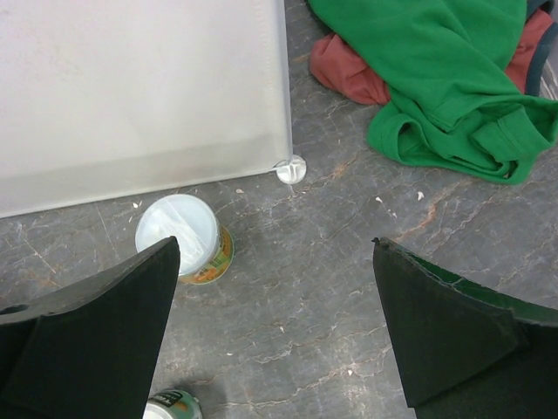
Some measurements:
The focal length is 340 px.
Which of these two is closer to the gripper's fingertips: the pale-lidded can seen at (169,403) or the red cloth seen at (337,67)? pale-lidded can
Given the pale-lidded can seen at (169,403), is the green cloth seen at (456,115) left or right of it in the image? right
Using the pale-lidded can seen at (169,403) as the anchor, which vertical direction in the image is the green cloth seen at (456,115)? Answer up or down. up
